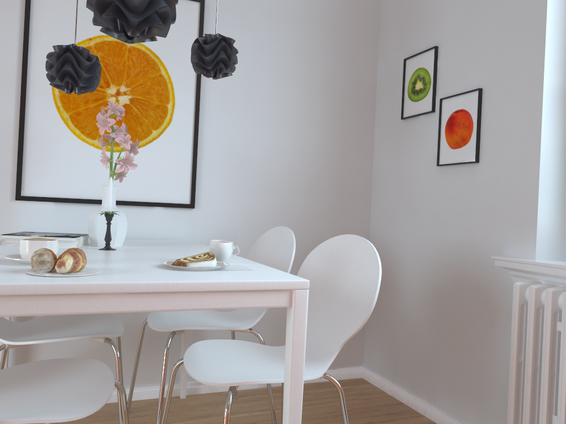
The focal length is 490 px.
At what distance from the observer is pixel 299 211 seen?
2.68 meters

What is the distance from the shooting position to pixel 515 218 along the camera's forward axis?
1925 millimetres

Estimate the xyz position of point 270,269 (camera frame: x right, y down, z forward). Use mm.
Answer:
(5, 185, 1432)

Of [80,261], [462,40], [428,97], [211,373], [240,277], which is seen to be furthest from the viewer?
[428,97]

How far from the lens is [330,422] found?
2209 millimetres

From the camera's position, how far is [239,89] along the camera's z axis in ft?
8.34

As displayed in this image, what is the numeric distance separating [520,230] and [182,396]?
170 centimetres

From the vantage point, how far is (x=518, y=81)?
1.94 m

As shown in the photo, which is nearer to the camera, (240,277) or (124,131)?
(240,277)

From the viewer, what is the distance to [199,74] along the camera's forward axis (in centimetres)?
244

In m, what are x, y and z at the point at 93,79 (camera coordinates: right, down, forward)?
(-0.57, -0.42, 1.60)

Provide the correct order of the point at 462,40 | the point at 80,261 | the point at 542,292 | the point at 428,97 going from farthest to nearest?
1. the point at 428,97
2. the point at 462,40
3. the point at 542,292
4. the point at 80,261

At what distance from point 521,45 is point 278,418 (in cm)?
188

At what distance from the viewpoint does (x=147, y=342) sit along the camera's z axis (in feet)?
7.82

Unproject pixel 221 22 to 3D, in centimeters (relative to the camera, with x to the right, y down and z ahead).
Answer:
(-24, -94, 250)

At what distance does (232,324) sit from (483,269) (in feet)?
3.58

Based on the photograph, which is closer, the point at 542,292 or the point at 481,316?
the point at 542,292

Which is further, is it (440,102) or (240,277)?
(440,102)

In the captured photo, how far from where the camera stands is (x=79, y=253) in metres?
1.18

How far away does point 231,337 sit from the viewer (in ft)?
8.35

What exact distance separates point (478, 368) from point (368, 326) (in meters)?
0.82

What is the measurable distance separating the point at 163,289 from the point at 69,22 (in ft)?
5.40

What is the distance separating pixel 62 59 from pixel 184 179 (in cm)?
97
